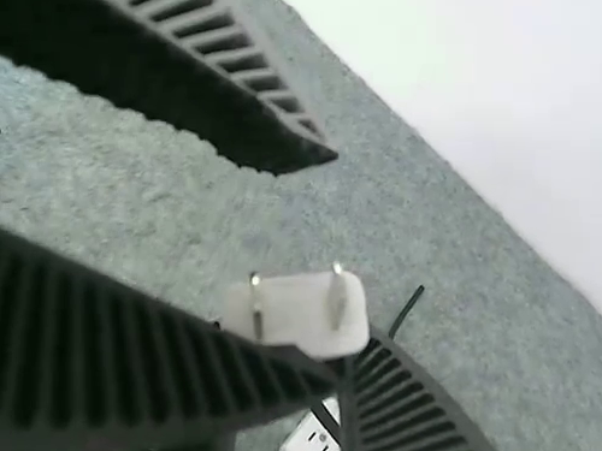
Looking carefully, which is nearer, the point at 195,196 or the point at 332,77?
the point at 195,196

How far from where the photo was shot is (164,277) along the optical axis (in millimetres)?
404

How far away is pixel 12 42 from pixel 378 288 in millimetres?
409

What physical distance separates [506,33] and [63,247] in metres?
0.390

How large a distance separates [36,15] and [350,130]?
1.572ft

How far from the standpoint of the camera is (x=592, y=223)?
50.2cm

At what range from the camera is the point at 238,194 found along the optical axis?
1.508 feet

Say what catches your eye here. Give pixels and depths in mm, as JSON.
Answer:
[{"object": "outlet socket", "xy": [311, 447], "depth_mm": 370}, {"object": "grey mat", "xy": [117, 182], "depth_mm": 427}, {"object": "white two-prong plug", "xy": [297, 312], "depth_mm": 104}]

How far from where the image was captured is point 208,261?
1.384 feet

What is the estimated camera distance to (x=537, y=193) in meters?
0.521

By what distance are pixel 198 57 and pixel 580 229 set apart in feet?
1.698

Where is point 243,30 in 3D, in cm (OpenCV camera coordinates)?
(-1.0, -3.3, 9.3)

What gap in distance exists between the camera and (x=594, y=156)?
46.5cm

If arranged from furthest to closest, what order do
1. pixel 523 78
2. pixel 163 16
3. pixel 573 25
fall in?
pixel 523 78 > pixel 573 25 > pixel 163 16

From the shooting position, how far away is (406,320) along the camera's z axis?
1.502 feet

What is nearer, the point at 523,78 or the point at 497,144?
the point at 523,78

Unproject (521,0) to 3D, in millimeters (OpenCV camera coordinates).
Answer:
(180, -183, 432)

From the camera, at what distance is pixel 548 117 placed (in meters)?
0.472
